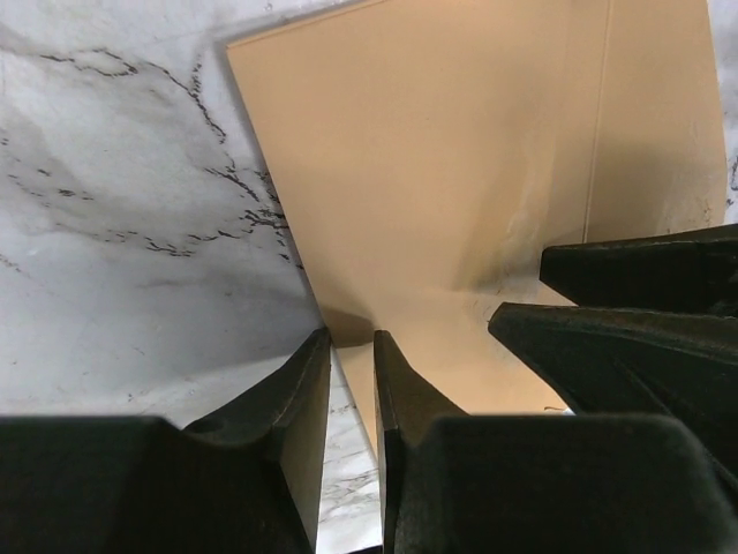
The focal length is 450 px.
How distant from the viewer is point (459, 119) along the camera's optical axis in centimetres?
12.6

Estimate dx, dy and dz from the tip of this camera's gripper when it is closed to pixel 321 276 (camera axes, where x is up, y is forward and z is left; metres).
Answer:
(0.021, -0.013, 0.009)

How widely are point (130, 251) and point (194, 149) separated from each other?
30mm

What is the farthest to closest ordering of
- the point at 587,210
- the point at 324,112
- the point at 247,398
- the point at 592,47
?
1. the point at 587,210
2. the point at 592,47
3. the point at 324,112
4. the point at 247,398

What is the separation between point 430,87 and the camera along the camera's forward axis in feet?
0.386

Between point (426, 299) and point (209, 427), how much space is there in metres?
0.099

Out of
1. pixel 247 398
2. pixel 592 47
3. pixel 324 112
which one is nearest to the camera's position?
pixel 247 398

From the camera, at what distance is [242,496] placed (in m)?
0.053

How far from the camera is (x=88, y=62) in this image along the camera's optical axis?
88mm

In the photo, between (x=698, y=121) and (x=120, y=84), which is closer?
(x=120, y=84)

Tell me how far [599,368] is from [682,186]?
0.108 meters

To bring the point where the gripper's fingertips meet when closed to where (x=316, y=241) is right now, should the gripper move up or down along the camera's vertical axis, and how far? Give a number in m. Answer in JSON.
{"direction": "up", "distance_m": 0.030}

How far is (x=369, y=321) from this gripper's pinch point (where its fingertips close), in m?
0.009

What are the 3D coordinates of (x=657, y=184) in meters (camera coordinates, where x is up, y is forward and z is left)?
(0.039, 0.178, -0.113)

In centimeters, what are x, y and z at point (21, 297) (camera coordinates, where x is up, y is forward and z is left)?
(-0.3, 10.6, 8.3)

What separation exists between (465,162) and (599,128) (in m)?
0.053

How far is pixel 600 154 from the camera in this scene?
15.6 centimetres

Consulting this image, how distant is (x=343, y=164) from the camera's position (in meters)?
0.119

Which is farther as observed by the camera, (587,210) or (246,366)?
(587,210)

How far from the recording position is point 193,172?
107 millimetres

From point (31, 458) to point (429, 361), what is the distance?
0.501 feet

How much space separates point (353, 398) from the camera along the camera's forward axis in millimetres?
175

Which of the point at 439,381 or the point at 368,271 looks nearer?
the point at 368,271

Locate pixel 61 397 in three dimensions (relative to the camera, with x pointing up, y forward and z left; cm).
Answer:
(-3.2, 12.4, 8.6)

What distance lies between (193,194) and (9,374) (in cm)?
6.7

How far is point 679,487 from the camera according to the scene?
31 millimetres

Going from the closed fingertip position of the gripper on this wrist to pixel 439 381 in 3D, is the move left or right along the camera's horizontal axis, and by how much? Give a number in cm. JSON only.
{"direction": "right", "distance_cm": 3.4}
